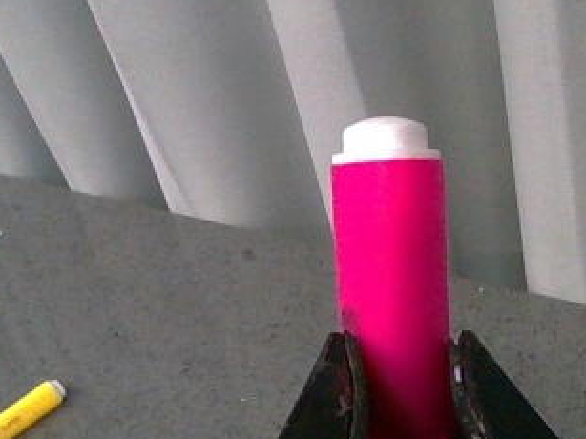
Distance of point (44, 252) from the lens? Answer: About 64.3 centimeters from the camera.
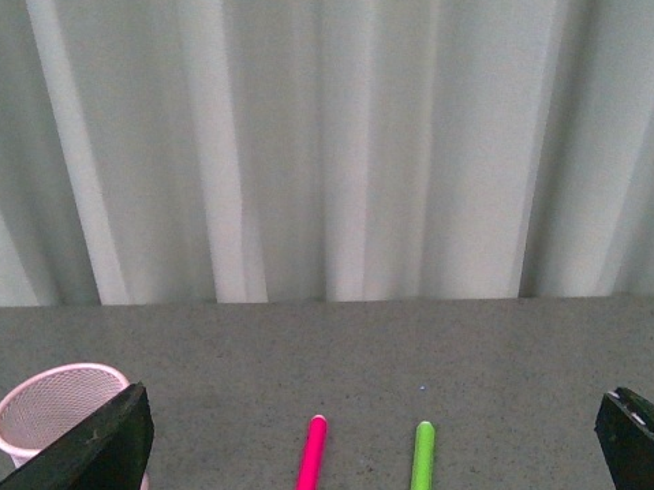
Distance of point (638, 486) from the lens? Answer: About 8.6 centimeters from the camera.
